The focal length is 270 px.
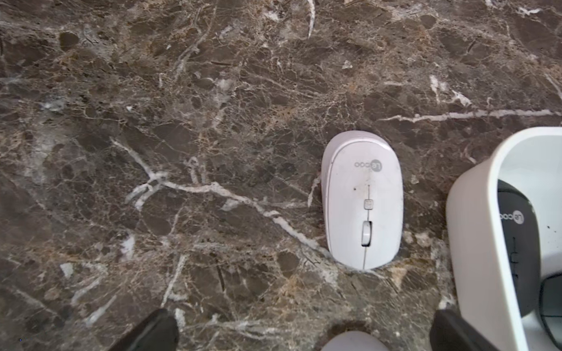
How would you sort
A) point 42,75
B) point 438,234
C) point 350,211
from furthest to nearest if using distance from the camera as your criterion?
1. point 42,75
2. point 438,234
3. point 350,211

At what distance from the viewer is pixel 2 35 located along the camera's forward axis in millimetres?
240

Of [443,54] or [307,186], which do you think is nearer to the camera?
[307,186]

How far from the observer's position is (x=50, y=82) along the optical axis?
232 mm

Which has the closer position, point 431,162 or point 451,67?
point 431,162

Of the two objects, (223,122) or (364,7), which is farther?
(364,7)

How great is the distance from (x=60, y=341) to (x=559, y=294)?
0.331 metres

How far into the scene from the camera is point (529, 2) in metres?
0.268

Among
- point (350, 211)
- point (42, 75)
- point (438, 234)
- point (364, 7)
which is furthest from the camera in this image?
point (364, 7)

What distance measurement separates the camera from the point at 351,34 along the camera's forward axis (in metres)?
0.252

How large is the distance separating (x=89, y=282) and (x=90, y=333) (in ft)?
0.096

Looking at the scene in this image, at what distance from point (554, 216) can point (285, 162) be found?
0.756ft

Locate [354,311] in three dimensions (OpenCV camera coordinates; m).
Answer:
(0.054, 0.091, 0.196)

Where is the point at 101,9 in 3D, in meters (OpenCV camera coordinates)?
(-0.155, -0.137, 0.250)

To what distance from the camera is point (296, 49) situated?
24.6 centimetres

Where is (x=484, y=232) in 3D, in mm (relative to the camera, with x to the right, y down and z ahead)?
(120, 31, 151)

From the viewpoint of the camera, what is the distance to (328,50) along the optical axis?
247 millimetres

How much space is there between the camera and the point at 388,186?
7.44 inches

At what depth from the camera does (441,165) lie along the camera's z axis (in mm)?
223

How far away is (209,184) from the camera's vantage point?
215 millimetres

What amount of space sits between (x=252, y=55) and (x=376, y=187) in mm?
152

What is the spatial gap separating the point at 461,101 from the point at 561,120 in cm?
10.0

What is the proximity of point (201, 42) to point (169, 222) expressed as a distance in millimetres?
147
